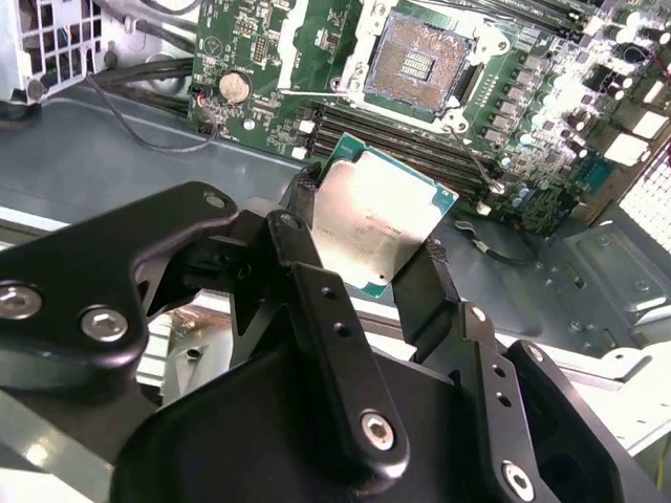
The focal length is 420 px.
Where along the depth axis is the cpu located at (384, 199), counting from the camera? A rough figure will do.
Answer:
About 15 centimeters
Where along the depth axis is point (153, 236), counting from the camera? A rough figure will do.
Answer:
About 9 centimeters
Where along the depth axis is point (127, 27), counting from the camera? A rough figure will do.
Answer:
About 28 centimeters
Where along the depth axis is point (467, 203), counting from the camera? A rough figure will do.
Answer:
About 33 centimeters
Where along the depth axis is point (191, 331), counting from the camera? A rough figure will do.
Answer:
About 44 centimeters
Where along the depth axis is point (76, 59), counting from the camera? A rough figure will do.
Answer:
About 25 centimeters
